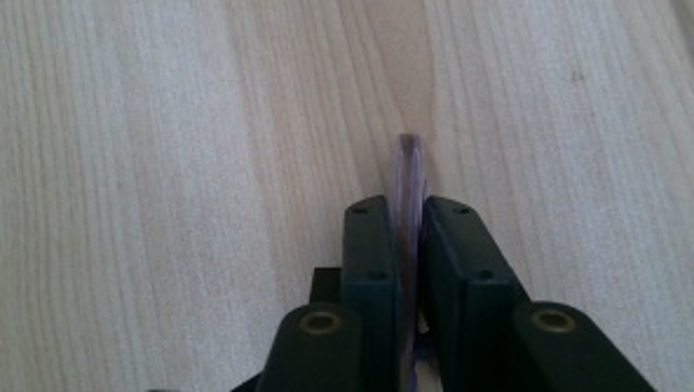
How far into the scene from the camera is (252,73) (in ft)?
0.39

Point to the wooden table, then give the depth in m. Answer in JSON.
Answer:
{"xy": [106, 158], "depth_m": 0.116}

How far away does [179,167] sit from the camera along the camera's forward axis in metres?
0.12

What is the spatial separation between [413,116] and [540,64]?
0.105 ft

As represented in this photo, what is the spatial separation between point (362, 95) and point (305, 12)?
24 millimetres

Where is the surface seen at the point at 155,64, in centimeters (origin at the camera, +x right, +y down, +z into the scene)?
(-4.4, -3.0, 11.9)

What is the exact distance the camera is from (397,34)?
0.12m

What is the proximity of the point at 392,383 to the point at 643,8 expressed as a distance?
10.5 centimetres

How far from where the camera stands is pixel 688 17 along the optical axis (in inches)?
4.60

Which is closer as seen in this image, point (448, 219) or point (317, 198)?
point (448, 219)

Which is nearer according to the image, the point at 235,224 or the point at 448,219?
the point at 448,219

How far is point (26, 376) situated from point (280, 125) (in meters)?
0.08

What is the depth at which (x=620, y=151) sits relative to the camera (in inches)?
4.43

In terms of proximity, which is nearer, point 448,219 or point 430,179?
point 448,219

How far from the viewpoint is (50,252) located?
0.11 meters

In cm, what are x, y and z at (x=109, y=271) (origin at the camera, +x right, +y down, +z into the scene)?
(-5.2, 1.6, 11.2)

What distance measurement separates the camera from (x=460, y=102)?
115 mm

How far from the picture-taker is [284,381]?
58mm
